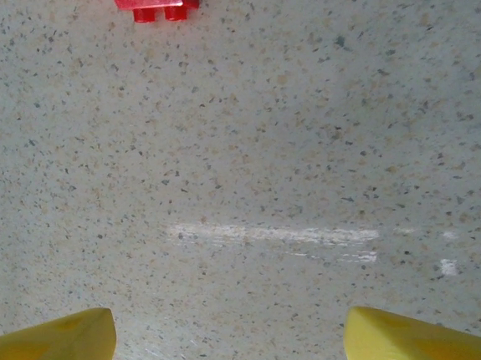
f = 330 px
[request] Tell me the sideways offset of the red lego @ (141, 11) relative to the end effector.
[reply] 0.038 m left
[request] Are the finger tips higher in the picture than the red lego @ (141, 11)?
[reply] no
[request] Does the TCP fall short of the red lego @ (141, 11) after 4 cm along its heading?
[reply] yes
